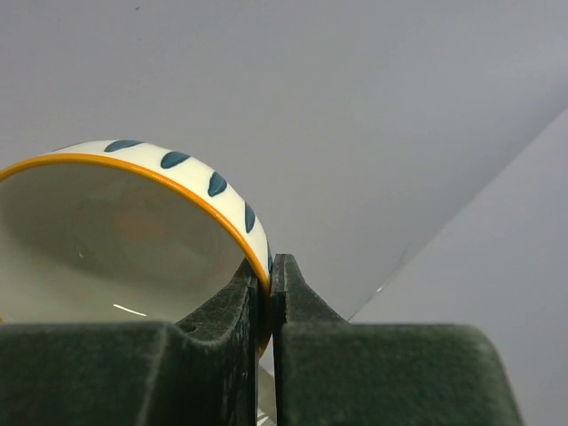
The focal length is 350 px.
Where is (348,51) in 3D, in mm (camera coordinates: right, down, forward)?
(83, -216, 459)

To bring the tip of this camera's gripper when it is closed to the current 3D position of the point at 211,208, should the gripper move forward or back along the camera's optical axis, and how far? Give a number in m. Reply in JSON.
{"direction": "back", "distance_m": 0.037}

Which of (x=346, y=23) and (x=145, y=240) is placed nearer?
(x=145, y=240)

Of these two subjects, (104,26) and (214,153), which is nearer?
(104,26)

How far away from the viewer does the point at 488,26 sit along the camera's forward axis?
487 mm

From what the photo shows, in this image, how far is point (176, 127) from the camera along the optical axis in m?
0.46

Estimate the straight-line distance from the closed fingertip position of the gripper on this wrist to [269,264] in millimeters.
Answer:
24

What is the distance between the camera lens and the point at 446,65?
0.50 meters

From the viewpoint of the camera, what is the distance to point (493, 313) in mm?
570

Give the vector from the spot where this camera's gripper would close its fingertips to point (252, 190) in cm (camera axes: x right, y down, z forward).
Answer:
(-4.5, -5.6, 39.7)

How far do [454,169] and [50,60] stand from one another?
0.62 metres

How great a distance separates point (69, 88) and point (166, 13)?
0.14 meters

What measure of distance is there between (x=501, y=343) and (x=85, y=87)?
695mm

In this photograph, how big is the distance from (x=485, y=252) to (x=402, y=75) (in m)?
0.35

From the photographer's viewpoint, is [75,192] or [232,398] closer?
[232,398]

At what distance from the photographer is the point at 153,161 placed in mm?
115

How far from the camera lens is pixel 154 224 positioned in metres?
0.16

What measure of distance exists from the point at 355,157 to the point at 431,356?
0.54 m

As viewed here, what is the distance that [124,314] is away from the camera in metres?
0.17

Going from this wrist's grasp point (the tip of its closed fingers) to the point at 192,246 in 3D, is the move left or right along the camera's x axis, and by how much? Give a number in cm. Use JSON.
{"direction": "left", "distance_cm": 3.6}

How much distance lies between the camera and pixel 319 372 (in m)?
0.03

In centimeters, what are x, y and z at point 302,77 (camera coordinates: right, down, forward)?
(2.2, -18.2, 46.5)

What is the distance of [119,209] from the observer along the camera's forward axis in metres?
0.15

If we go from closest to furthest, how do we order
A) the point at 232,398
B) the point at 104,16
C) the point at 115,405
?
1. the point at 115,405
2. the point at 232,398
3. the point at 104,16

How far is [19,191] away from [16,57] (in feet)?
1.16

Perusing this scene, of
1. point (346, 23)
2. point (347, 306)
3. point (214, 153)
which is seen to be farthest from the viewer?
point (347, 306)

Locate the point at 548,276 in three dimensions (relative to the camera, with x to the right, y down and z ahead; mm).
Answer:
(405, 96, 534)
